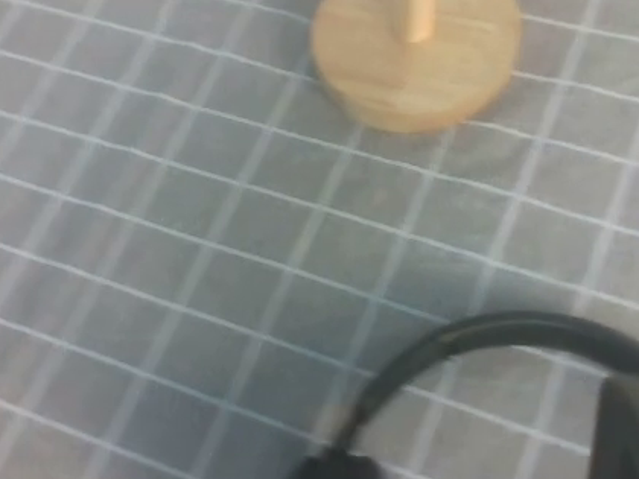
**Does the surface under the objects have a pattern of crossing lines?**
Yes, it has pale lines crossing in a grid.

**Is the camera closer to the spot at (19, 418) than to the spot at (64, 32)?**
Yes

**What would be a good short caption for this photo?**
Wooden disc and black curved object on grey checked surface

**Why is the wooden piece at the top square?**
The wooden piece at the top is actually round, not square.

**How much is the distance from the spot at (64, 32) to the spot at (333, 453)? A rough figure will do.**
34 centimetres

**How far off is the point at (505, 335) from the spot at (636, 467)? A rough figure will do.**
36 centimetres

